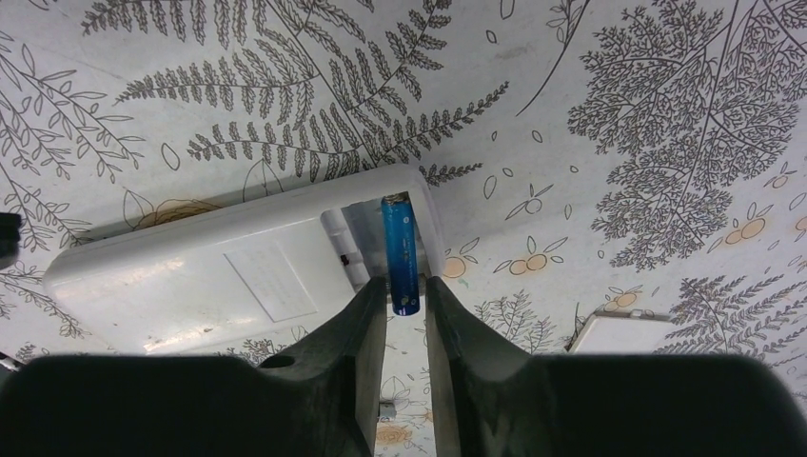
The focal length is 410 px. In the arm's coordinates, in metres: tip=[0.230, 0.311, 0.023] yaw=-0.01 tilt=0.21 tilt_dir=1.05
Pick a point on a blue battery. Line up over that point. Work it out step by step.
Blue battery: pixel (396, 207)
Where the gripper would land: (405, 283)
Offset right in the picture ≈ -0.001 m
Offset up in the picture ≈ 0.031 m
Picture right, in the arm's axes = (cos(yaw), sin(yaw)) = (cos(-0.01), sin(-0.01)) = (1.000, -0.010)
Picture up, in the arm's axes = (-sin(yaw), cos(yaw)) = (0.010, 1.000)
Move = offset right · picture right + offset up · picture up = -0.001 · (1.000, -0.010) + 0.031 · (0.010, 1.000) = (-0.001, 0.031) m
Target = tip + move = (0.230, 0.311) + (-0.001, 0.031) = (0.229, 0.342) m
Distance to move = √((-0.001)² + 0.031²) = 0.031 m
Lined up before moving (within 0.02 m)? 0.031 ≥ 0.02, so no
